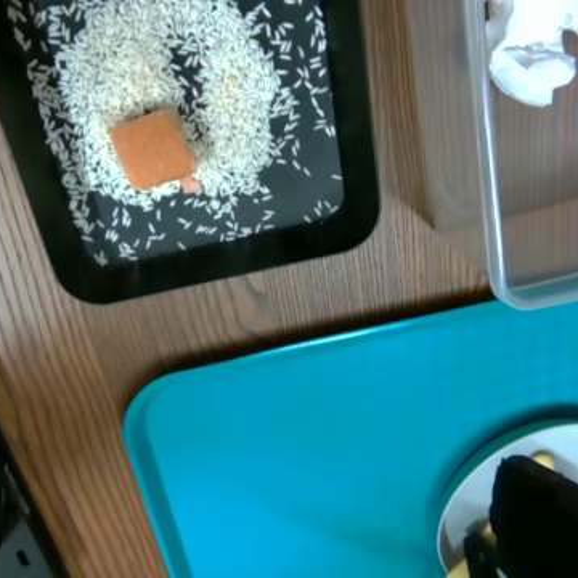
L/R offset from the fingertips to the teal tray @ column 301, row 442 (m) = right by 0.040
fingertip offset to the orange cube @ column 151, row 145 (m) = left by 0.051, up by 0.019 and forward by 0.216
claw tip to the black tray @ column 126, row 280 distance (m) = 0.245
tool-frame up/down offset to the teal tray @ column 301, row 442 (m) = down by 0.203
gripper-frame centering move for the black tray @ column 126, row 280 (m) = left by 0.076 and down by 0.065
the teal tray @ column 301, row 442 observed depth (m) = 0.393
